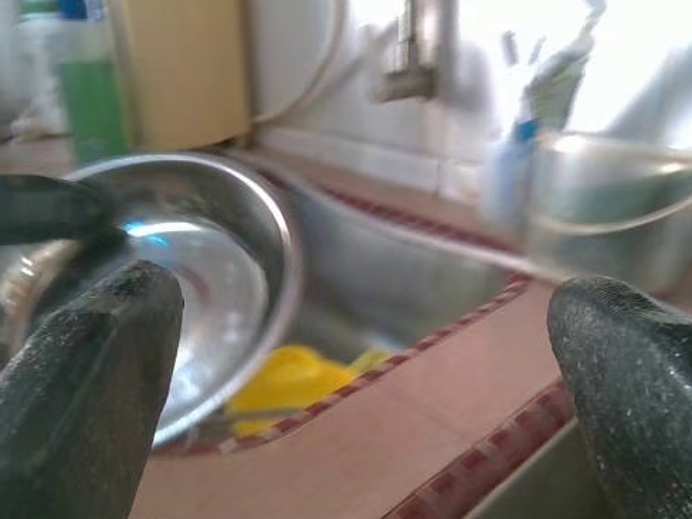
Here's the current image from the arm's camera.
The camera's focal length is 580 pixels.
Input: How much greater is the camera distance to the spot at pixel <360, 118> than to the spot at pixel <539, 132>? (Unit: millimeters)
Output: 255mm
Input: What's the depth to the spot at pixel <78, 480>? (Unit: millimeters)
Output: 61mm
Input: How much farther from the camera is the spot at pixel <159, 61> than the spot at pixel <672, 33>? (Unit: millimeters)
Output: 243mm
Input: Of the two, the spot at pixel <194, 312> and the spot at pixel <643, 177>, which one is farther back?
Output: The spot at pixel <643, 177>
